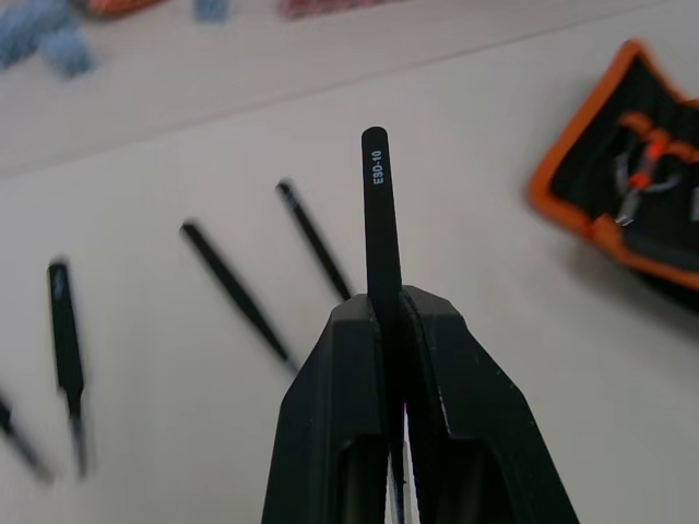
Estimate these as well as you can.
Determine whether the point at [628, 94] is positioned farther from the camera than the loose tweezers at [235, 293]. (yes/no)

Yes

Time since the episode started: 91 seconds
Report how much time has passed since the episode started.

91 seconds

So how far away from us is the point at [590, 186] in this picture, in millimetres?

219 millimetres

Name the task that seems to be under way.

Picking up tweezers

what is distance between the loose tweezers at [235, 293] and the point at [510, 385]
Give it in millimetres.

136 millimetres

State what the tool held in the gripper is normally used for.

It is used for gripping and handling small, delicate parts.

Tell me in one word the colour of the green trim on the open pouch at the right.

Orange

